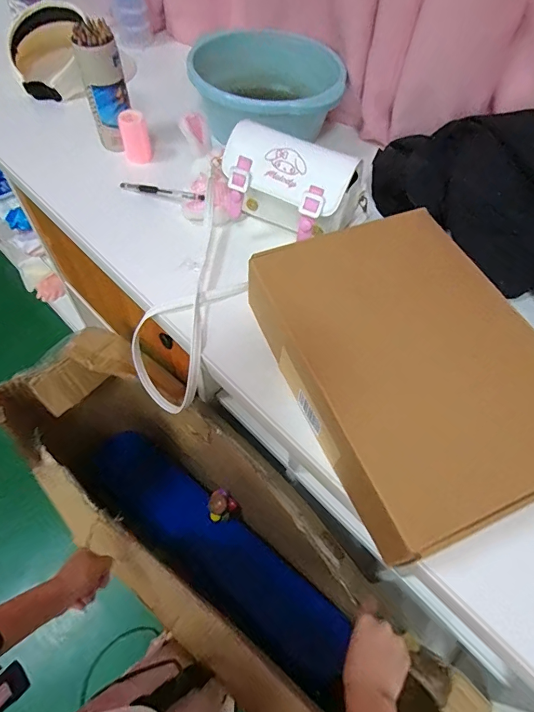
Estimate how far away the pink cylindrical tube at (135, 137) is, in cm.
71.7
